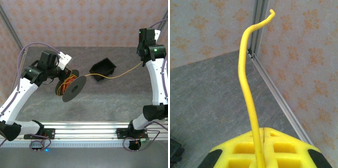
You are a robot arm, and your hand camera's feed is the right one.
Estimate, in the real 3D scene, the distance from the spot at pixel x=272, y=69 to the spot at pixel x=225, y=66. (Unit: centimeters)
20 centimeters
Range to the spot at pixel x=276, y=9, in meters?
0.42 meters
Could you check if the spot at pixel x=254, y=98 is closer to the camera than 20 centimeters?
no
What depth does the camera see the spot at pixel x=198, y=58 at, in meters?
0.56 meters
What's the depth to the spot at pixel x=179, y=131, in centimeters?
43 centimeters
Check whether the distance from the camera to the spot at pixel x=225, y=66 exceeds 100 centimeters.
no
